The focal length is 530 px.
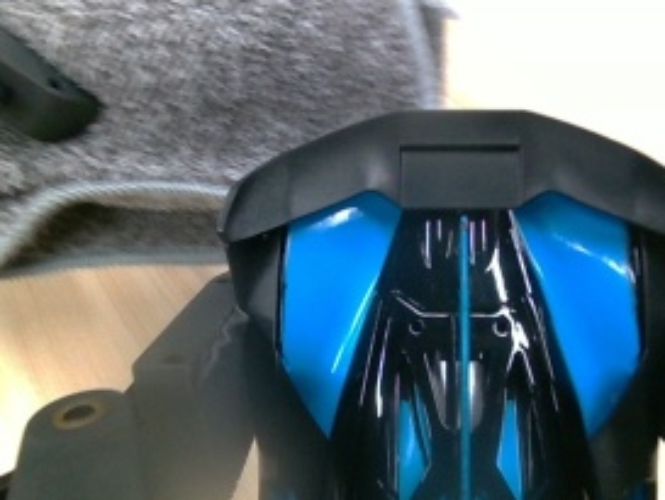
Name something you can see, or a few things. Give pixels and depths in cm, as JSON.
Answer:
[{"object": "cloth", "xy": [176, 84], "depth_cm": 14.1}]

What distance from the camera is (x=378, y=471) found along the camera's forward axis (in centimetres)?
7.6

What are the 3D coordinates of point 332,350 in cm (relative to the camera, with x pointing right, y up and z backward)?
(0.0, -1.4, -7.4)

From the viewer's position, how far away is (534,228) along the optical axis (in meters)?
0.071

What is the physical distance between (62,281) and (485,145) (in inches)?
8.39

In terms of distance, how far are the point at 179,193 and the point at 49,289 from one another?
125mm

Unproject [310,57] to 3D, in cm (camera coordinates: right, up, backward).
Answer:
(-0.5, 5.2, -14.6)

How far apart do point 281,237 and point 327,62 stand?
8.6 centimetres

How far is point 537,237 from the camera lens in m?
0.071

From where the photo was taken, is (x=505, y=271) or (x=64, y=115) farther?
(x=64, y=115)

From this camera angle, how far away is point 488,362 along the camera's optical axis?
7.2cm

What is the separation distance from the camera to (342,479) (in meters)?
0.076

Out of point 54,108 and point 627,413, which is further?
point 54,108

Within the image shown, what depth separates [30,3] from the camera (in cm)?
14.4

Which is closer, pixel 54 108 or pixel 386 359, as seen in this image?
pixel 386 359

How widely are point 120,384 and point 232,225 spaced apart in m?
0.155

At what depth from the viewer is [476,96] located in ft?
0.843

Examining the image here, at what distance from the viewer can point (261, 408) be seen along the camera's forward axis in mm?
77
